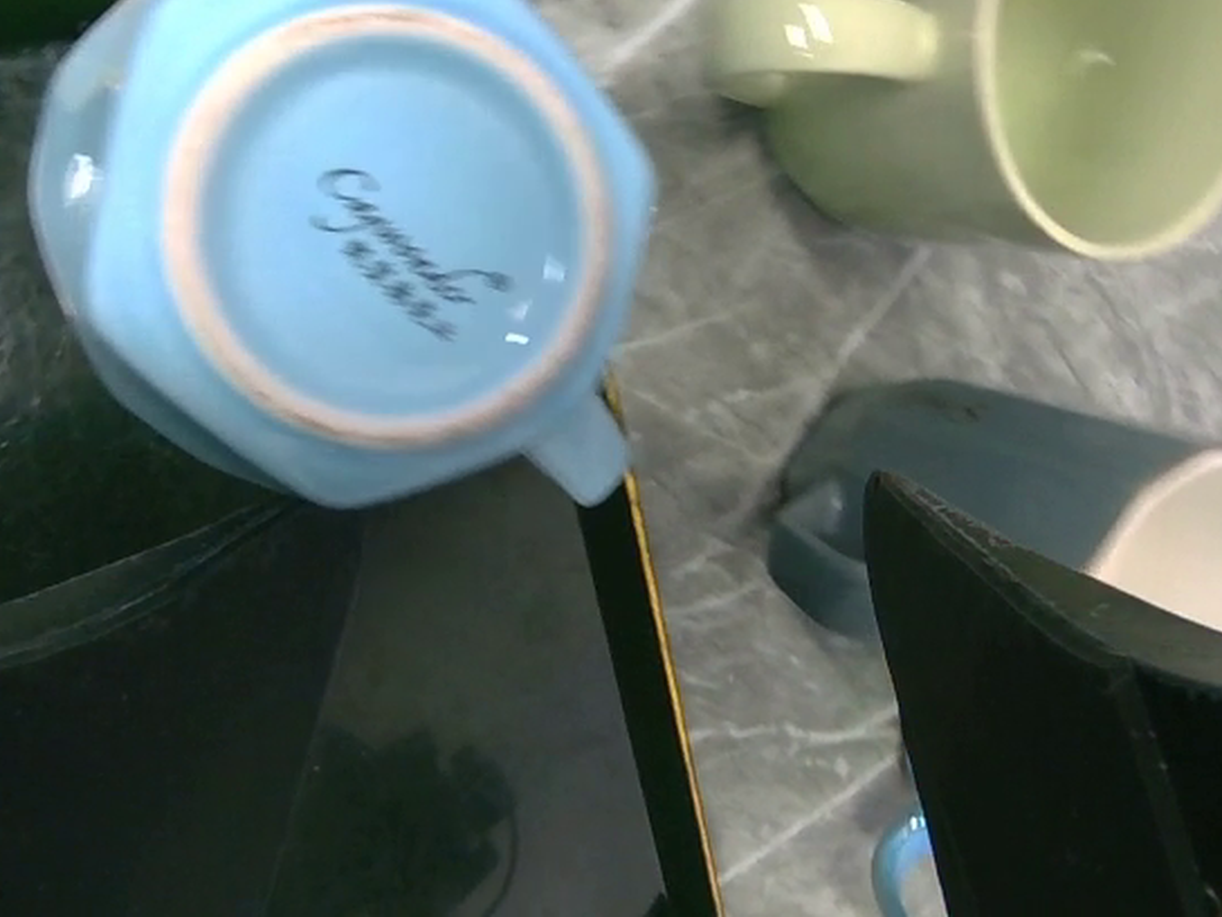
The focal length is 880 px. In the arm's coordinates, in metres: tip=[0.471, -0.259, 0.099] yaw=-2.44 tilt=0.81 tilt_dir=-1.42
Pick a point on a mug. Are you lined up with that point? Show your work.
Mug: at (1032, 50)
Spot straight below the gripper: (467, 391)
Offset right in the image ~ 0.150 m
Offset up in the image ~ 0.088 m
Image right, in the arm's axes = (cos(yaw), sin(yaw)) = (cos(-2.44), sin(-2.44)) = (-0.764, -0.645)
Image up, in the arm's axes = (-sin(yaw), cos(yaw)) = (0.645, -0.764)
Move = offset right * image right + offset up * image up = 0.150 * (-0.764, -0.645) + 0.088 * (0.645, -0.764) = (-0.058, -0.164) m
New position = tip + move = (0.471, -0.259) + (-0.058, -0.164) = (0.413, -0.423) m
Length of the move = sqrt((-0.058)**2 + (-0.164)**2) = 0.174 m
Lined up (within 0.02 m)? 0.174 >= 0.02, so no
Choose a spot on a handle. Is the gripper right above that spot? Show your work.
Handle: at (776, 34)
Spot straight below the gripper: (467, 391)
Offset right in the image ~ 0.035 m
Offset up in the image ~ 0.076 m
Image right, in the arm's axes = (cos(yaw), sin(yaw)) = (cos(-2.44), sin(-2.44)) = (-0.764, -0.645)
Image up, in the arm's axes = (-sin(yaw), cos(yaw)) = (0.645, -0.764)
Move = offset right * image right + offset up * image up = 0.035 * (-0.764, -0.645) + 0.076 * (0.645, -0.764) = (0.022, -0.081) m
New position = tip + move = (0.471, -0.259) + (0.022, -0.081) = (0.493, -0.340) m
Length of the move = sqrt(0.022**2 + (-0.081)**2) = 0.084 m
Lined up (within 0.02 m)? 0.084 >= 0.02, so no
